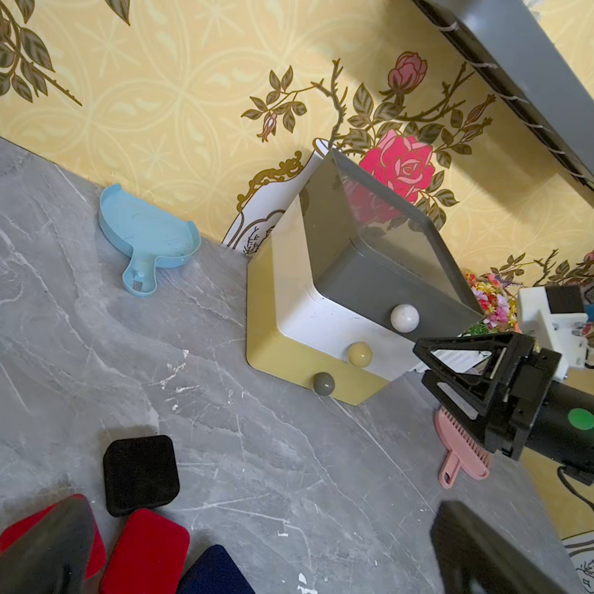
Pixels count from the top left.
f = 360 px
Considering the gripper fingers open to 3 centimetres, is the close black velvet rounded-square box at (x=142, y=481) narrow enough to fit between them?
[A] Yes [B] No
B
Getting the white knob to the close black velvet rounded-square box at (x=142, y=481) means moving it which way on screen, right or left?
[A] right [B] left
B
